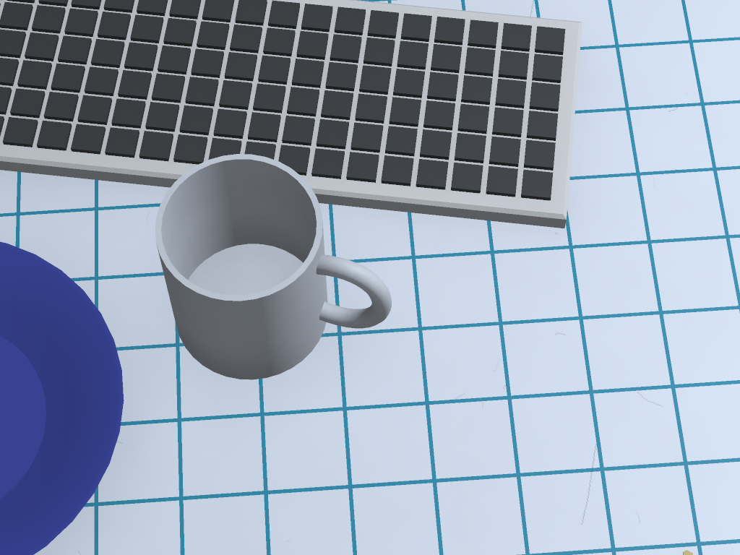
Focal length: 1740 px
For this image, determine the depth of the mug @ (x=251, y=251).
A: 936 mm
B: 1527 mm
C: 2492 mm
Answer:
A
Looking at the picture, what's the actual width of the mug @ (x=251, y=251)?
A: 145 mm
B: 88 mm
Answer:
B
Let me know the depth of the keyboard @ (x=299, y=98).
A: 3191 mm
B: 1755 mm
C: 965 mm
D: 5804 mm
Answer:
C
